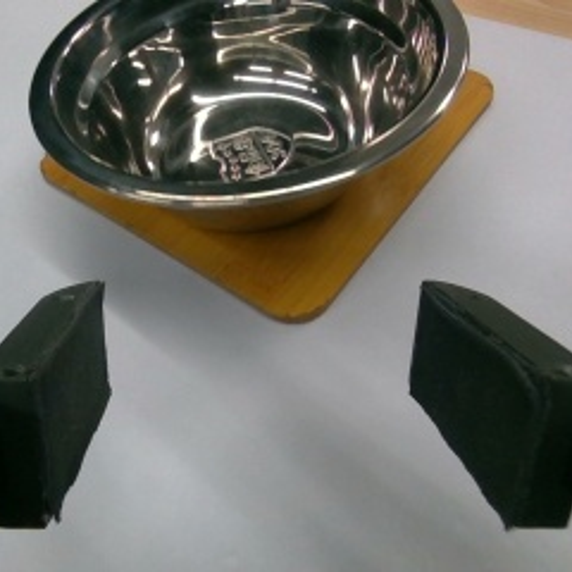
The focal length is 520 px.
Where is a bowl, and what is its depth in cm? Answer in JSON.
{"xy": [218, 106], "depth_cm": 21.4}
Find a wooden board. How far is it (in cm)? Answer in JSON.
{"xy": [287, 268], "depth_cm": 17.3}
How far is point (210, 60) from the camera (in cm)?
21.1
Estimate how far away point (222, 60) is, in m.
0.211
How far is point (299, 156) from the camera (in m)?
0.198
